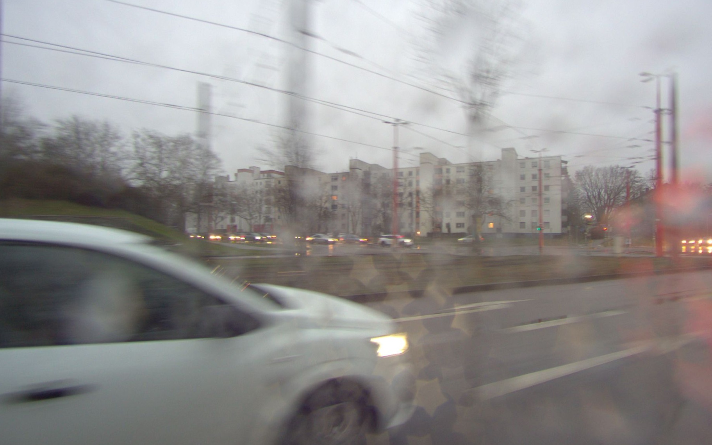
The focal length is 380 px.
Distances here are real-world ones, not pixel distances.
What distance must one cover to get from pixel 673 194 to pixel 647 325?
15.2 m

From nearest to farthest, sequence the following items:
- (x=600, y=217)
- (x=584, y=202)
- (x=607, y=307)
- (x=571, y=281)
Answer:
(x=607, y=307)
(x=571, y=281)
(x=584, y=202)
(x=600, y=217)

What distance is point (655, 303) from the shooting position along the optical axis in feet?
24.9

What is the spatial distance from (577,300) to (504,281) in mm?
2382

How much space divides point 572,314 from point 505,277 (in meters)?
3.91

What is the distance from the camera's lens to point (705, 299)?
7.64 meters

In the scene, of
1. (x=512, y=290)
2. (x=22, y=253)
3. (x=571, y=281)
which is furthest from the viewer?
(x=571, y=281)

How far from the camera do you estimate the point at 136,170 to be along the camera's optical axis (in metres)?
70.2

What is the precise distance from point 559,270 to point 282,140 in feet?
47.6

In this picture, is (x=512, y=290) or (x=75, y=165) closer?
(x=512, y=290)

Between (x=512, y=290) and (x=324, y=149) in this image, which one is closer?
(x=512, y=290)

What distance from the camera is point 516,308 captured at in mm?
7298

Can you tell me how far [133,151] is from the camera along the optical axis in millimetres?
68169

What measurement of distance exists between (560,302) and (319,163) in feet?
52.8

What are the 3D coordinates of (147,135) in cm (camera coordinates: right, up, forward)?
(-3750, 1506, 7021)

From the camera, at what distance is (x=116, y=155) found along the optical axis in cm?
6347

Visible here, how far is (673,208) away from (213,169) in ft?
138

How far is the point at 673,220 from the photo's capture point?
17.2m

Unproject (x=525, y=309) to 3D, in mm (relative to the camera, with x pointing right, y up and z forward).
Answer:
(3329, -1638, 7441)

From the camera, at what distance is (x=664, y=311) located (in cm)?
746

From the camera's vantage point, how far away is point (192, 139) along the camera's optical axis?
44.5 m

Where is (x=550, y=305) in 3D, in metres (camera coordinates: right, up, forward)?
(3.98, -1.64, 7.77)

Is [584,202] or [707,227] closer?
[707,227]
